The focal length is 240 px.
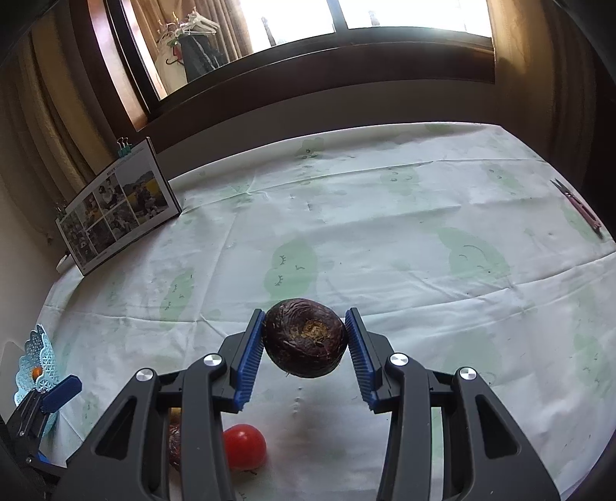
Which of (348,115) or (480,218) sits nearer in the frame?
(480,218)

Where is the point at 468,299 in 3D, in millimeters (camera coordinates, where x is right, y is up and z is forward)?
(112, -31, 134)

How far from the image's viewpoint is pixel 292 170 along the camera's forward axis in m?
0.322

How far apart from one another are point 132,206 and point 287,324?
0.376 metres

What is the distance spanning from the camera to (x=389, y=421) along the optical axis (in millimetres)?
100

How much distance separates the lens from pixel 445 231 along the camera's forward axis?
179mm

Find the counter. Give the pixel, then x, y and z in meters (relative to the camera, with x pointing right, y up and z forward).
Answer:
[385,231], at (0.070, 0.020, 0.199)

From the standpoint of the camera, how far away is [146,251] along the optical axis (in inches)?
11.75

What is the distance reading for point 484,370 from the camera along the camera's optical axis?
0.098m

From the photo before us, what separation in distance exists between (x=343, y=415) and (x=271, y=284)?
0.117 meters

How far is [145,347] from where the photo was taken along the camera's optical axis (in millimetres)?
179

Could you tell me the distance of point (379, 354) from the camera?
8.3 centimetres

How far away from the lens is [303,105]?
0.544m

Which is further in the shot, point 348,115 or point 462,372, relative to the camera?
point 348,115

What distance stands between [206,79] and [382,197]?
0.750m

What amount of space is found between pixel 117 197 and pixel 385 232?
1.367 ft

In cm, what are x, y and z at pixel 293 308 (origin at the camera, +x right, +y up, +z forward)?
(-0.6, -2.6, 11.1)

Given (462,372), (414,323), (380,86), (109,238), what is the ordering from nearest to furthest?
(462,372)
(414,323)
(109,238)
(380,86)
